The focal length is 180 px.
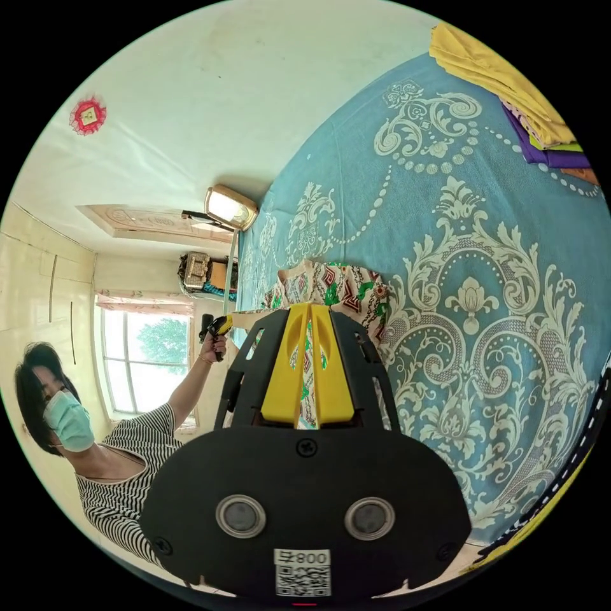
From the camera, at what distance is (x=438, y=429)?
0.593ft

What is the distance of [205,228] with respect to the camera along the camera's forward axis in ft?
6.562

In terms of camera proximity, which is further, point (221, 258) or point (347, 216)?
point (221, 258)

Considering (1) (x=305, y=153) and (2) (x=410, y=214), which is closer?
(2) (x=410, y=214)

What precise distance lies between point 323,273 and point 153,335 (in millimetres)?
4549

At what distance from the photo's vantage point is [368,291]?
1.039ft

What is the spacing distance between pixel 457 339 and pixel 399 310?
0.351ft

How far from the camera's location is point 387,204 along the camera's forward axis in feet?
0.981

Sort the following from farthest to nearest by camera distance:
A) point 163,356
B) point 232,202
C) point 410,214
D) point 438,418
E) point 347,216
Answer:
point 163,356, point 232,202, point 347,216, point 410,214, point 438,418

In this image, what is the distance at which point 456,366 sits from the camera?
18.5cm

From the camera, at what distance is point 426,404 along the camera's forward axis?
0.687 ft

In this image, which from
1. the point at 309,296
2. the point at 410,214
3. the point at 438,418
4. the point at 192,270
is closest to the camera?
the point at 438,418

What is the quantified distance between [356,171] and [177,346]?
15.014 ft

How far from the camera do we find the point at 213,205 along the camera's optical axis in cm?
116.2

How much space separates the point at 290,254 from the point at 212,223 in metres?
1.478

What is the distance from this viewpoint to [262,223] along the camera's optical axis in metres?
1.086

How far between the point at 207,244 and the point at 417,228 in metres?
2.976

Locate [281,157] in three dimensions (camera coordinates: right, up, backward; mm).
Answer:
(-146, 832, -762)

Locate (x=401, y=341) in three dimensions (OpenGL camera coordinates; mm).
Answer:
(153, -52, -265)

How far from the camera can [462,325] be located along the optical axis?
0.184m

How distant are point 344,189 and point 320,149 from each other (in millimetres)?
304

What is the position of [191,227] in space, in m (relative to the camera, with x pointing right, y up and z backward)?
(-1.569, 1.095, -1.939)

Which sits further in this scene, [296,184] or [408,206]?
[296,184]
